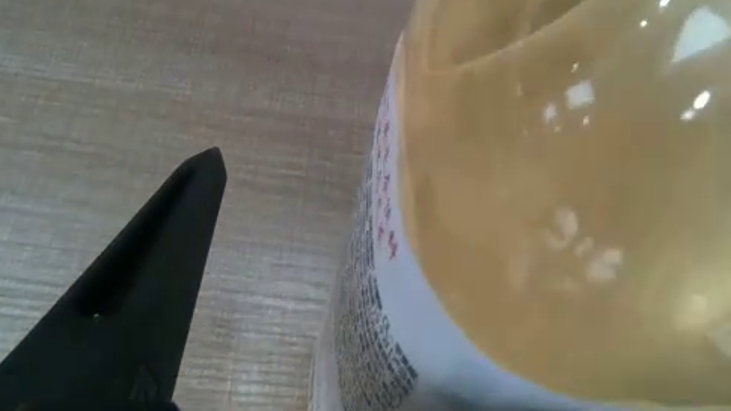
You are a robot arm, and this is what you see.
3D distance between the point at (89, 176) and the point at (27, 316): 1.9 inches.
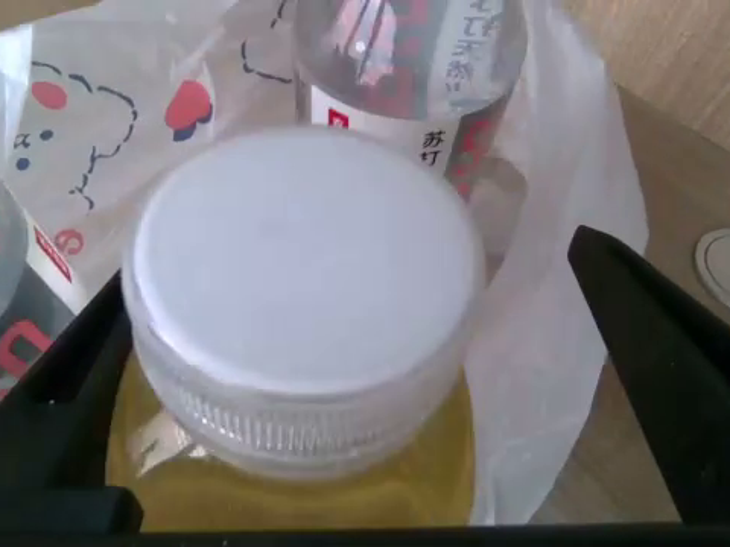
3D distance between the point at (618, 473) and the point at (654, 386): 4.9 inches.
